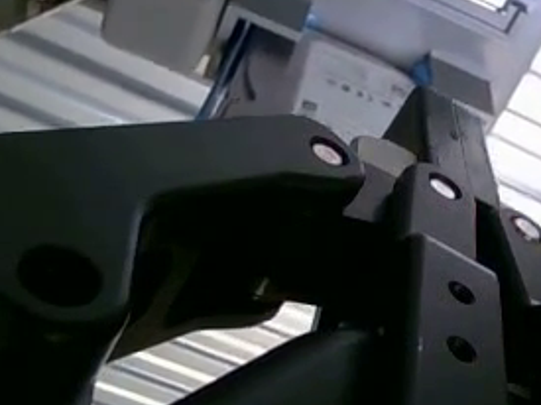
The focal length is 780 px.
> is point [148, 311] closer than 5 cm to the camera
no
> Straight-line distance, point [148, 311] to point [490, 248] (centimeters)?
5.2 cm
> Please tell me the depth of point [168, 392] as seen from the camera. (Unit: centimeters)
52.6 cm
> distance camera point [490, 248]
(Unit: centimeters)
11.7 cm
